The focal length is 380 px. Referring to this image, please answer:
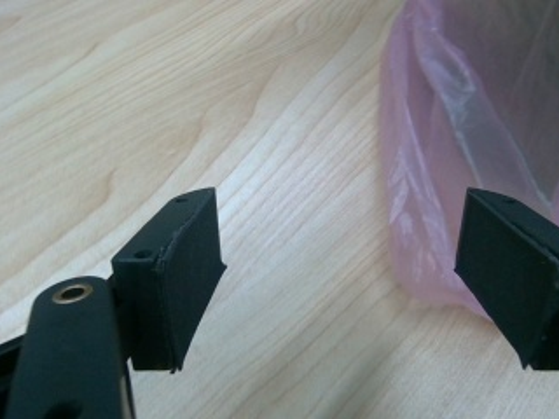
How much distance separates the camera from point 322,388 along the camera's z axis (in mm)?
125

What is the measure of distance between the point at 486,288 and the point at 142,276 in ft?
0.245

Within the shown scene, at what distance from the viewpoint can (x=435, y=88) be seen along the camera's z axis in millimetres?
198

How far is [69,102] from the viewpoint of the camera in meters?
0.206

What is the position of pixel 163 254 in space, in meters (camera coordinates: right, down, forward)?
(-0.021, 0.008, 0.072)

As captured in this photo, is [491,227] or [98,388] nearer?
[98,388]

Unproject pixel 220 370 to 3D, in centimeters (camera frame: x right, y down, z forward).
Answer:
(-1.9, 5.5, 12.9)

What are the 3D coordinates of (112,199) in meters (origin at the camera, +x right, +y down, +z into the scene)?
(-0.072, -0.004, 0.170)

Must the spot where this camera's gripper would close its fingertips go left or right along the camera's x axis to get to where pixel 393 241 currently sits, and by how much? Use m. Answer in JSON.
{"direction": "right", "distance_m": 0.028}

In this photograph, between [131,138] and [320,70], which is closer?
[131,138]

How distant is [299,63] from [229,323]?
154mm

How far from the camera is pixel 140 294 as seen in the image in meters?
0.071

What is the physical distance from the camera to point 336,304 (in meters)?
0.140

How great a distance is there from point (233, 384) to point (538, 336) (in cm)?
9.4

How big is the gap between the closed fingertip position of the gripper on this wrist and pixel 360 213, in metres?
0.053

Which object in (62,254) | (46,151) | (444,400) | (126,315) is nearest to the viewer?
(126,315)

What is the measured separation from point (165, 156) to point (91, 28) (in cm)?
12.5

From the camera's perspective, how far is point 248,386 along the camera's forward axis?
0.126m

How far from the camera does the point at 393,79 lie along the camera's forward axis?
209mm

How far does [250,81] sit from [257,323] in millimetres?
136

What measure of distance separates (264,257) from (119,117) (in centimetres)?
11.0

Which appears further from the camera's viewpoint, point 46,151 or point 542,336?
point 46,151

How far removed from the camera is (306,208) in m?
0.164

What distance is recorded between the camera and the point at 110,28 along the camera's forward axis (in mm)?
245

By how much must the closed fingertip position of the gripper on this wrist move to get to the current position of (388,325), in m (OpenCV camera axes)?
(0.020, 0.036, 0.024)

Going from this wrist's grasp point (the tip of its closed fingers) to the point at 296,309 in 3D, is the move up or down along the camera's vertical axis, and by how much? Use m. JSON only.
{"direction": "down", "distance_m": 0.031}

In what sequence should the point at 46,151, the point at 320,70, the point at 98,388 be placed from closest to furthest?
the point at 98,388
the point at 46,151
the point at 320,70
